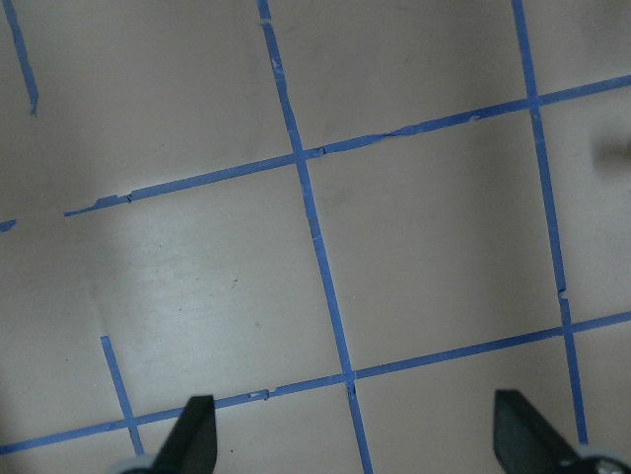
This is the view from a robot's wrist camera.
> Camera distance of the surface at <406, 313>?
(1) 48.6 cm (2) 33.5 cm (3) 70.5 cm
1
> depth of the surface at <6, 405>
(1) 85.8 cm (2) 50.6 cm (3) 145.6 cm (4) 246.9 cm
2
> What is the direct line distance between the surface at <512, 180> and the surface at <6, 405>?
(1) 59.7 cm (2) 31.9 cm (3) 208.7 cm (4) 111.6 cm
1
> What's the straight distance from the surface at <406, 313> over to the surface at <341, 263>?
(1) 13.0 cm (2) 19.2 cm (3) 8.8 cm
3
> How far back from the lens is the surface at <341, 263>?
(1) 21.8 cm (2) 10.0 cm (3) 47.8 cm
3
